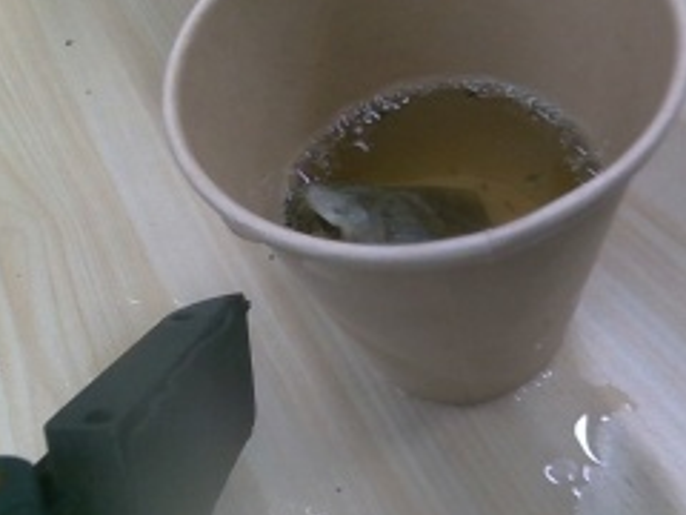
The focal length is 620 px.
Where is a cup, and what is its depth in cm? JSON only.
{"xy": [327, 24], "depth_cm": 11.5}
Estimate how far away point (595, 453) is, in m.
0.14
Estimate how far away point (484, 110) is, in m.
0.13
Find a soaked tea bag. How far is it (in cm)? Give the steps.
Pixel: (364, 213)
Edges: (290, 213), (484, 213)
Span in pixels = 484 - 290 = 194 px
Real span: about 3.7 cm
Depth = focal length * real span / span in pixels = 620 * 3.7 / 194 = 11.8 cm
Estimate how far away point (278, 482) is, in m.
0.14
